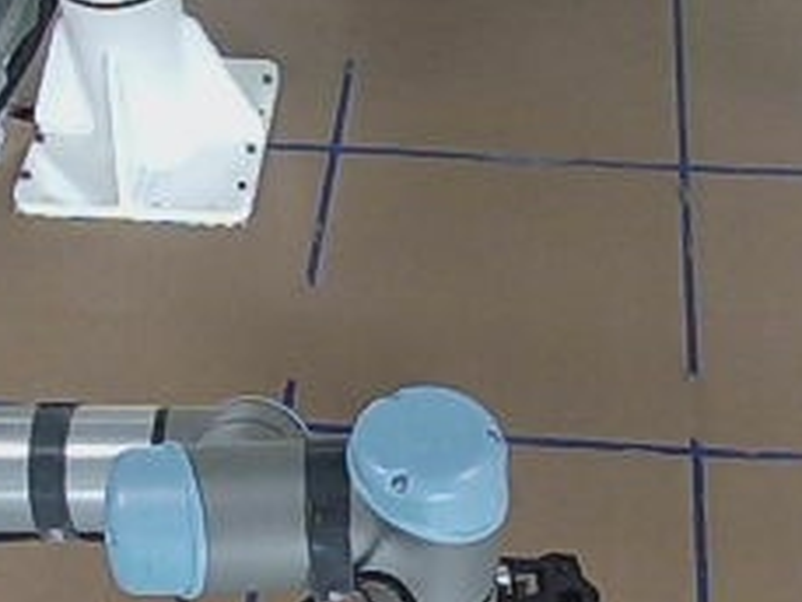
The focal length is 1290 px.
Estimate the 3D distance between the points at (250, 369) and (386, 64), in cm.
49.1
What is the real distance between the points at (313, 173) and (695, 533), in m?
0.612
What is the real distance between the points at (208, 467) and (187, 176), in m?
0.899
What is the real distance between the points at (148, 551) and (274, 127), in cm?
99.1
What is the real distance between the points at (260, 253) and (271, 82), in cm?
27.4
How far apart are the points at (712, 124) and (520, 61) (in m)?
0.250
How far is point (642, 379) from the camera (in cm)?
129.3
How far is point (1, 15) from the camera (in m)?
1.379
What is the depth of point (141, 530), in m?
0.608
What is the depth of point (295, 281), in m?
1.360
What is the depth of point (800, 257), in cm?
139.1
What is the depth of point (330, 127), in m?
1.508
